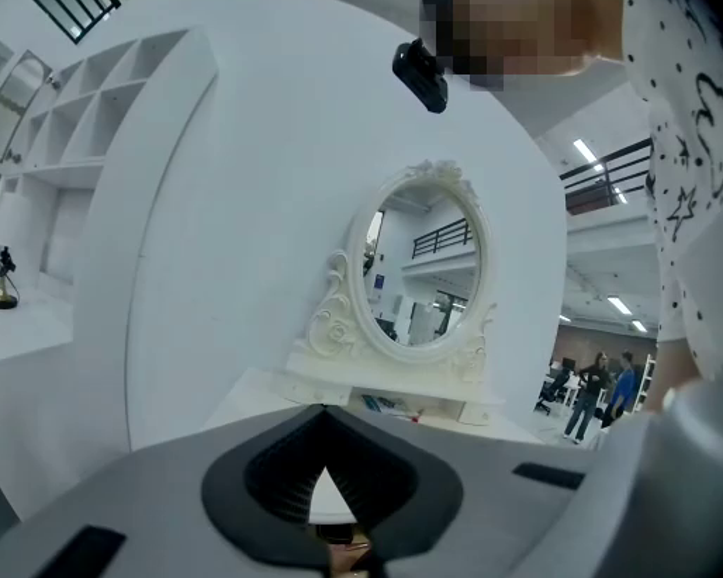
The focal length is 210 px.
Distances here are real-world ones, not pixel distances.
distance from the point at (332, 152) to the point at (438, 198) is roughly 407mm
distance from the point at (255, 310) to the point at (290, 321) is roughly 118mm
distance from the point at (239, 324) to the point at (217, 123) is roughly 764mm
